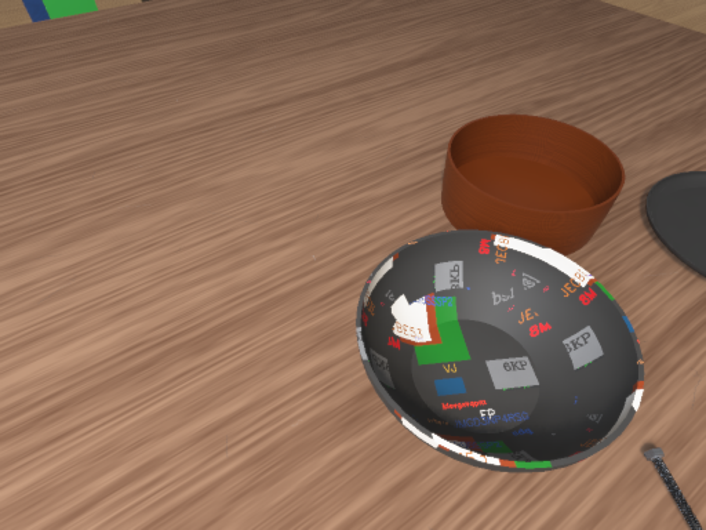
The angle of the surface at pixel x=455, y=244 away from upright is 13°.
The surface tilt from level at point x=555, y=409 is 43°.
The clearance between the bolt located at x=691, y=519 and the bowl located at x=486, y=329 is 43 mm.
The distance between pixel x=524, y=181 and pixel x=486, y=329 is 184 mm.
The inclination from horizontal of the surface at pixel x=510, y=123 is 89°.
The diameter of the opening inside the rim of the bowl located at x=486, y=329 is 150 mm.
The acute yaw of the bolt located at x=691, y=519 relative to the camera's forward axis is 8°.
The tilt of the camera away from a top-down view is 43°.
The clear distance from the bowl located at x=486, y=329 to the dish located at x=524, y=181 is 42 mm.
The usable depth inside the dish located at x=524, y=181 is 45 mm.
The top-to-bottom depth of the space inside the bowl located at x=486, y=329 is 53 mm.
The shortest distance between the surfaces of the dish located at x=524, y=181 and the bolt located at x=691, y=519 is 156 mm.
